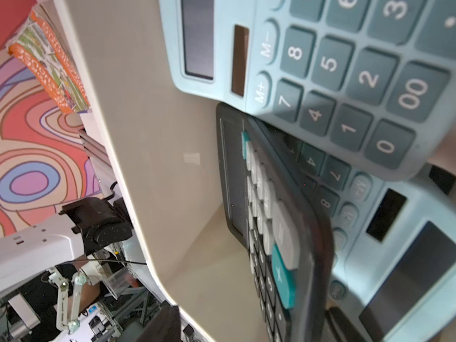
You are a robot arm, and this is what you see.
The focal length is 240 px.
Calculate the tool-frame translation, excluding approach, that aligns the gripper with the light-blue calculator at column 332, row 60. Shift 3.3 cm to the right and 8.5 cm up.
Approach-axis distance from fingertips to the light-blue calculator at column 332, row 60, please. Around 5.4 cm forward.
